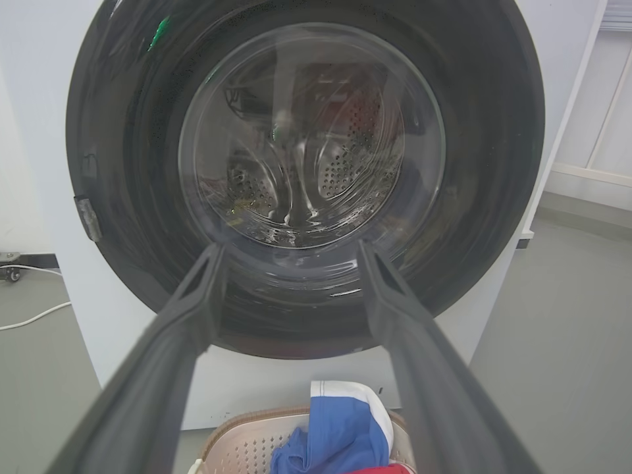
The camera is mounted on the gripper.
How far from the camera would you say the surface at (98, 208) is, in centimeters? No need to be exact. Format: JSON
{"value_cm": 31}

Camera-wise, the door seen at (482, 164) or the small grey catch seen at (89, 218), which is closer? Format: JSON
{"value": "small grey catch"}

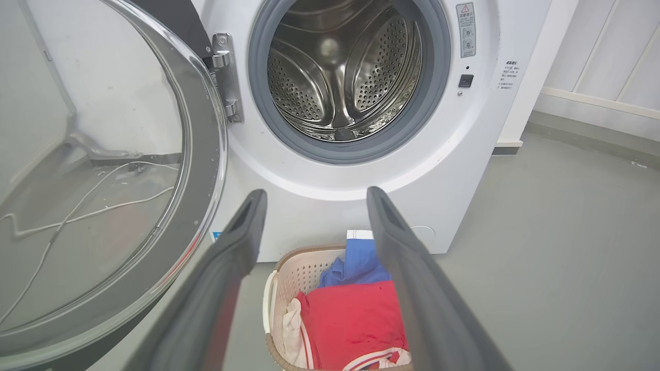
How far from the camera would you say the surface at (546, 101) is, in centimeters? No need to be exact. Format: JSON
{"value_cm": 155}

Camera-wise, the surface at (485, 245) or the surface at (471, 65), which is closer? Format: JSON
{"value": "surface at (471, 65)"}

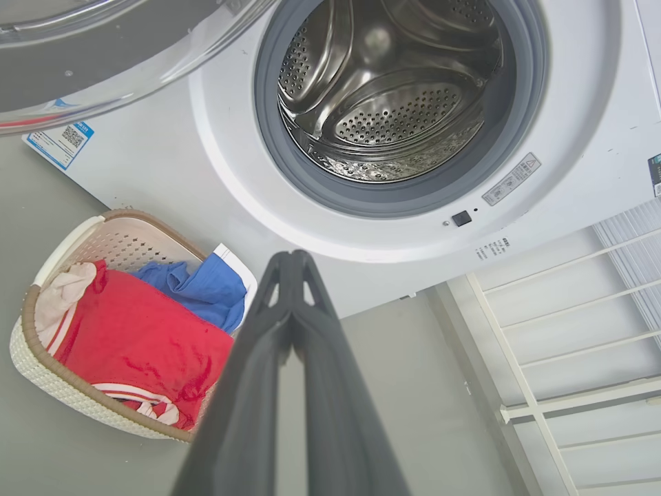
How far from the camera would you say the white slatted rack seen at (591, 331) is, in centimeters? No need to be exact. Format: JSON
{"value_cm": 151}

Camera-wise, the surface at (608, 270) or the surface at (2, 198), which is closer? Format: JSON
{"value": "surface at (2, 198)"}

